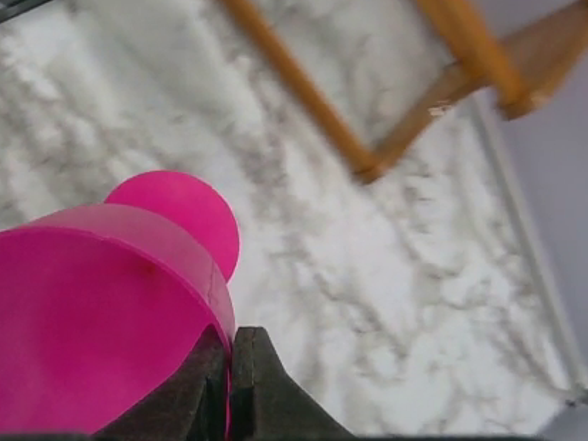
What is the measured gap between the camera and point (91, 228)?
0.123 metres

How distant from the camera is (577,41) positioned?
1.356ft

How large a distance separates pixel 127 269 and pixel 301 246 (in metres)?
0.323

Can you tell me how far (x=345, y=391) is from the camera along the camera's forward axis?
0.502m

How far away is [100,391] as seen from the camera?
0.170m

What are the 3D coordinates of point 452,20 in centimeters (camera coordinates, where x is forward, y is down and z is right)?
(38.6, -13.1, 10.3)

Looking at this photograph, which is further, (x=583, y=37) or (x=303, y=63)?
(x=303, y=63)

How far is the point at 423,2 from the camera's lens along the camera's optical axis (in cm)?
56.2

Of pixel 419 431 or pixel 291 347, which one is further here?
pixel 419 431

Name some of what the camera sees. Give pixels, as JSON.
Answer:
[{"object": "magenta wine glass", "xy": [46, 335]}]

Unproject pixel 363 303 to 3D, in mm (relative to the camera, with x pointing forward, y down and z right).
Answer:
(519, 77, 64)

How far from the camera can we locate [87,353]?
0.563ft

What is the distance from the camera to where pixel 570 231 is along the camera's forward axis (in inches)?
24.03

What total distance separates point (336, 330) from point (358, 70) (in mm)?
241

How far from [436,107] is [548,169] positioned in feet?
0.554

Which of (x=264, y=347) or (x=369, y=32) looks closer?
(x=264, y=347)

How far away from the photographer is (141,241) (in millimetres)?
127

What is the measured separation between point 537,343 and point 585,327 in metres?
0.069
